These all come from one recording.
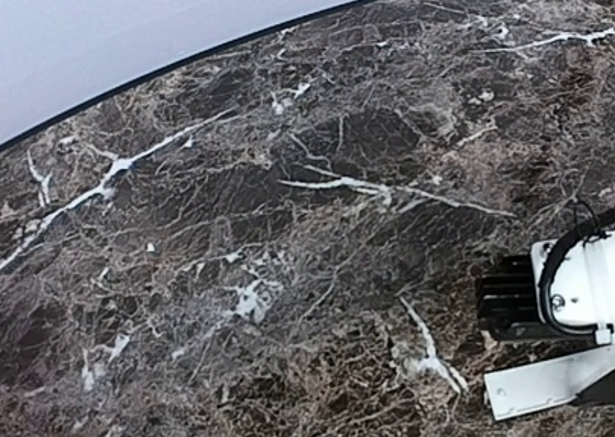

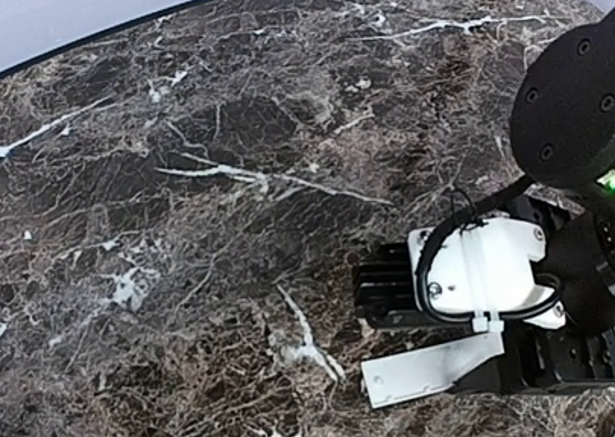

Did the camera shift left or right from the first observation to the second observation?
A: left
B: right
B
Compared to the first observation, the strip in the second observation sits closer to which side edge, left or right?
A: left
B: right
A
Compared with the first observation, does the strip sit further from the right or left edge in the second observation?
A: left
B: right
B
